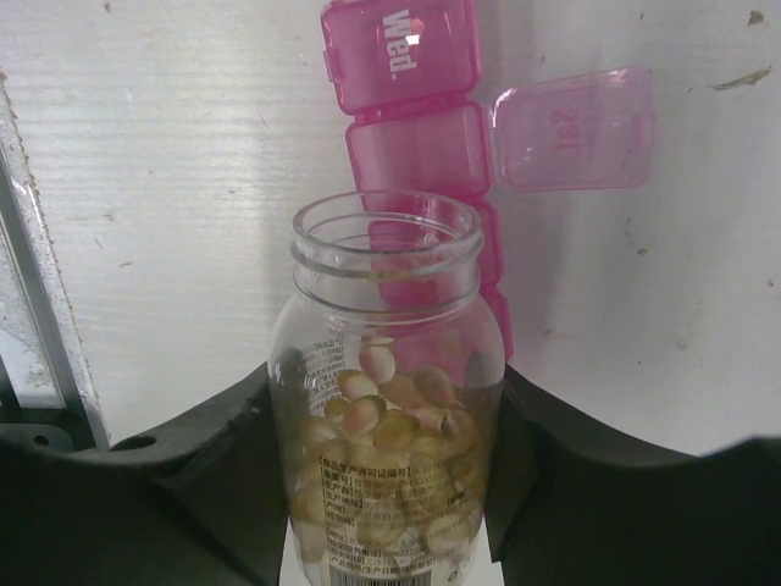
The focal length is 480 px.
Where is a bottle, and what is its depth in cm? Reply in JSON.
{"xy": [386, 363], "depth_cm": 8.8}
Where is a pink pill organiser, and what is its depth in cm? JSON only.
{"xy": [403, 57], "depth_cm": 12.3}
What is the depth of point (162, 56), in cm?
14.7
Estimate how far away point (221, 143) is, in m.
0.156
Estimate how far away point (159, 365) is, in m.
0.190
